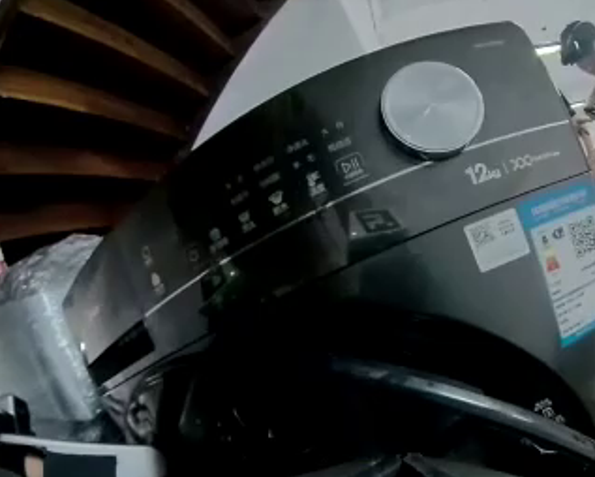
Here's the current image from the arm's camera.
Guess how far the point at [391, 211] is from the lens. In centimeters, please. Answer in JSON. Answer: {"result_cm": 18.0}
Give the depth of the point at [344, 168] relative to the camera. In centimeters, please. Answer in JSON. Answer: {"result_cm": 19.3}
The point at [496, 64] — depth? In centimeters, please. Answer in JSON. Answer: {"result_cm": 16.0}
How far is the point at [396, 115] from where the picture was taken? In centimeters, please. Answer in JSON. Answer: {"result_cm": 16.9}
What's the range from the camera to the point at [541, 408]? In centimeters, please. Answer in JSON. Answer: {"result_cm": 13.8}
